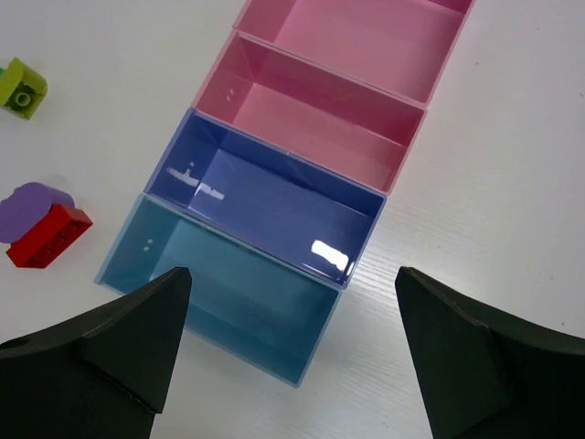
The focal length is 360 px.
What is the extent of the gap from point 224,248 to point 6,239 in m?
0.191

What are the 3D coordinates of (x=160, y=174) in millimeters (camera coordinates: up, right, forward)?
(38, -105, 271)

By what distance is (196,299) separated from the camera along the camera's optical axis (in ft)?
1.056

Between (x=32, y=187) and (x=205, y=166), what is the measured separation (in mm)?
155

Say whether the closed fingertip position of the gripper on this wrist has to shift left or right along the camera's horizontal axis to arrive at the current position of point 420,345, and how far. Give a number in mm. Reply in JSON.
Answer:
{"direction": "right", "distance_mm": 44}

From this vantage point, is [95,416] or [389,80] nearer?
[95,416]

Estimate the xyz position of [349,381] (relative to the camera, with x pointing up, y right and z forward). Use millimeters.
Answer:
(-135, 43, 307)

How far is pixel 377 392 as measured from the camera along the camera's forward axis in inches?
11.97

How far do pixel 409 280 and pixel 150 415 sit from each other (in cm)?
9.8

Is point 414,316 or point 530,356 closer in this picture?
point 530,356

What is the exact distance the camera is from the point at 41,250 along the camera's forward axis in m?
0.317

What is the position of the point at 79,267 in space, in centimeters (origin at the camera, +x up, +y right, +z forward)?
(-4.1, -20.8, 33.7)

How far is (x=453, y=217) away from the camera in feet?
1.059

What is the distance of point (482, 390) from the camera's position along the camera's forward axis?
0.082m

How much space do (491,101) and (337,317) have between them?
24.8 cm

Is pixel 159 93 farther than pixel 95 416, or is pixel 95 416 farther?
pixel 159 93

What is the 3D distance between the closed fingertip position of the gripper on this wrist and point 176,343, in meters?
0.051

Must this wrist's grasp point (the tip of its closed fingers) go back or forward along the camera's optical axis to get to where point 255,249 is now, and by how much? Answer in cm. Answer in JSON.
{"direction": "forward", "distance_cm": 10.9}

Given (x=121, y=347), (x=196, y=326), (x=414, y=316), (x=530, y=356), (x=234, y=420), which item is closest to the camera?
(x=530, y=356)

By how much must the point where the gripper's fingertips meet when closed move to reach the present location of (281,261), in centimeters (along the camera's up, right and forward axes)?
(-0.5, -1.0, 10.7)

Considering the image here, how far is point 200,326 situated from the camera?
0.275m

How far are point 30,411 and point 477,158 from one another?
1.161 feet

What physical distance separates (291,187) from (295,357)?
5.87 inches

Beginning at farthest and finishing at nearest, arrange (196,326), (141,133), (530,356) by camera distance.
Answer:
(141,133), (196,326), (530,356)

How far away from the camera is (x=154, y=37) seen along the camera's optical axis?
36.9 centimetres

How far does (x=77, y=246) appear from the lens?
34.0 cm

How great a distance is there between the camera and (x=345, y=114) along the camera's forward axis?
0.328 metres
